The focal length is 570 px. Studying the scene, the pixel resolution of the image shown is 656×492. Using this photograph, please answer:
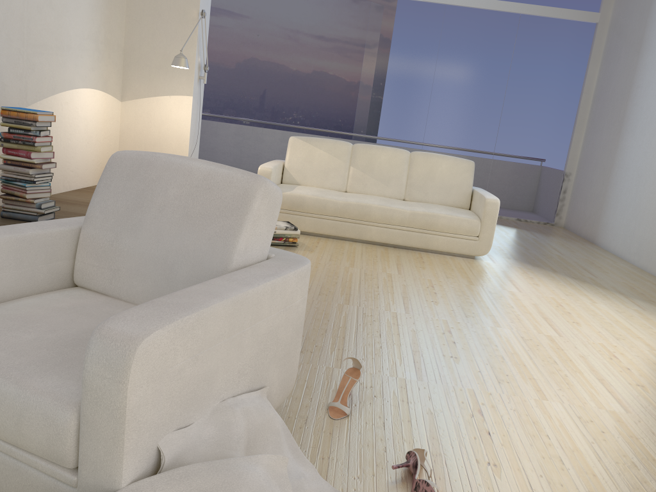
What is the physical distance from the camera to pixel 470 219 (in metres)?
5.02

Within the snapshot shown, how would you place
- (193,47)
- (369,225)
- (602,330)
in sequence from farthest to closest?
1. (193,47)
2. (369,225)
3. (602,330)

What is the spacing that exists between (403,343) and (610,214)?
189 inches

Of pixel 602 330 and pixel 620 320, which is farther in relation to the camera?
pixel 620 320

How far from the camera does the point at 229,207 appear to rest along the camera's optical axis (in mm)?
1739

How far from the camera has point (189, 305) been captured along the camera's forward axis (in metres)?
1.33

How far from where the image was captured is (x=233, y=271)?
170cm

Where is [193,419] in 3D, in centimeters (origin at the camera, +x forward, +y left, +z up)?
(138, 33, -42)

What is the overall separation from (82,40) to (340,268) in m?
2.88

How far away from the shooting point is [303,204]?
5076mm

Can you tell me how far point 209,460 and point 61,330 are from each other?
21.6 inches

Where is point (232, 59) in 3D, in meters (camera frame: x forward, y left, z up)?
(12.33, 2.07, 4.04)

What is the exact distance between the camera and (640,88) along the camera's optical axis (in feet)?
20.7

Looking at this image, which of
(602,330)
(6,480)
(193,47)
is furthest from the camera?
(193,47)

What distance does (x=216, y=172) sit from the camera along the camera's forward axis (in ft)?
5.89

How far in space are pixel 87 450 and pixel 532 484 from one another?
1349 millimetres

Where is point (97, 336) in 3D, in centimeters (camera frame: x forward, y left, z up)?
(118, 48, -19)

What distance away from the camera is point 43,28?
4.15 m

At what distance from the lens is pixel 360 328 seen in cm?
298

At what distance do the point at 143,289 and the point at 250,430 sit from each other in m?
0.58

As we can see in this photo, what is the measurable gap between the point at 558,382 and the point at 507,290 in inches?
62.3

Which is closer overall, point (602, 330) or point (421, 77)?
point (602, 330)

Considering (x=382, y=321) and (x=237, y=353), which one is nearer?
(x=237, y=353)
